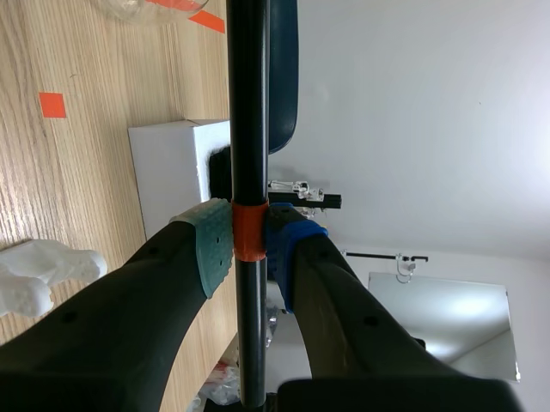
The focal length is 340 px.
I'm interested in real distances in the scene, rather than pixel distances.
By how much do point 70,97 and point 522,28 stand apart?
4.747ft

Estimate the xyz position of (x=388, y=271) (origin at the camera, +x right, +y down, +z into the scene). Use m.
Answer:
(0.810, 0.508, 2.510)

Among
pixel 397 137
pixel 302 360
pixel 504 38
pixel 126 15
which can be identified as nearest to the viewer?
pixel 126 15

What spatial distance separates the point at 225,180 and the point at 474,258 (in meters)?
2.53

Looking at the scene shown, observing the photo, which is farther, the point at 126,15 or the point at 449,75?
the point at 449,75

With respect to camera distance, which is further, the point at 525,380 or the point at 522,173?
the point at 525,380

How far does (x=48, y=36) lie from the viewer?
0.26 meters

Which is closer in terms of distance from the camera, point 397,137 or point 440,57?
point 440,57

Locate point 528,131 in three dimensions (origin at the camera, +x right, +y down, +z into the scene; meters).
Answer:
(1.101, -0.321, 1.469)

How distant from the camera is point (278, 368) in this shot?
2.35 meters

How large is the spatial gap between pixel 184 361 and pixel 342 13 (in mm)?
1251

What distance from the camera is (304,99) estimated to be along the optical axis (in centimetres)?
156.2

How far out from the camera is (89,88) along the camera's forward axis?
296mm

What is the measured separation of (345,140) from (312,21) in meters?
0.62

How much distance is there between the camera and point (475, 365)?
2104 mm

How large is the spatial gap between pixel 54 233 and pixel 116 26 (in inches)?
8.03

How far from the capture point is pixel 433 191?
1.93 metres

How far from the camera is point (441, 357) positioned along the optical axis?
2171mm

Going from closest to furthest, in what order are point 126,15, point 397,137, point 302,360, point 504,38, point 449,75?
point 126,15 < point 504,38 < point 449,75 < point 397,137 < point 302,360

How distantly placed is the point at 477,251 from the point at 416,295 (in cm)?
53.6

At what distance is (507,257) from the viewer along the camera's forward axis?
2.35 meters

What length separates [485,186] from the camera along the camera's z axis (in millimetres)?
1799

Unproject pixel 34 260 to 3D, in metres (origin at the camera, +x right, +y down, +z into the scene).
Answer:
(-0.177, 0.041, 0.239)
